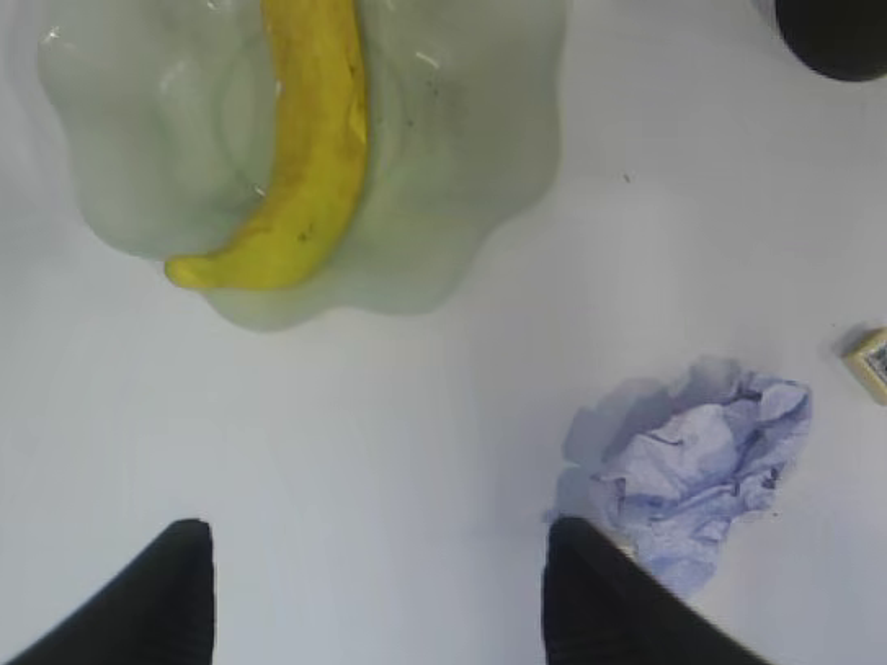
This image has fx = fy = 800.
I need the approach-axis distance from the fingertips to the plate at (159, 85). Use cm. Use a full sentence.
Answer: Ignoring sideways offset, the plate at (159, 85) is ahead of the fingertips along the gripper's pointing direction by 29.3 cm.
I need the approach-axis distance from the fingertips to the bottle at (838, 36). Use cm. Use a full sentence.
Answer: Ignoring sideways offset, the bottle at (838, 36) is ahead of the fingertips along the gripper's pointing direction by 31.1 cm.
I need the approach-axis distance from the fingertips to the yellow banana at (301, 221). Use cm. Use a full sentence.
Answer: Ignoring sideways offset, the yellow banana at (301, 221) is ahead of the fingertips along the gripper's pointing direction by 23.2 cm.
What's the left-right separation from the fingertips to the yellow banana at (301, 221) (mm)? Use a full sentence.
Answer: Relative to the jaws, the side-to-side position of the yellow banana at (301, 221) is 30 mm left.
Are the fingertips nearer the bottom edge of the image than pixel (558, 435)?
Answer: Yes.
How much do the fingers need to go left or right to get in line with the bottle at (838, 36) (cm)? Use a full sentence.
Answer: The lateral move that lines the hand up with the bottle at (838, 36) is 21.8 cm right.
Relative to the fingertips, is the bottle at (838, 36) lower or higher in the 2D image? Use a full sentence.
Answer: In the 2D image, the bottle at (838, 36) appears higher than the fingertips.
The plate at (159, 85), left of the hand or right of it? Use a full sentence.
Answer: Compared with the jaws, the plate at (159, 85) is off to the left.
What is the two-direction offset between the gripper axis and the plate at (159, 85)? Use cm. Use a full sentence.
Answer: The sideways and vertical offset from the gripper's axis to the plate at (159, 85) is 9.9 cm left and 5.9 cm up.
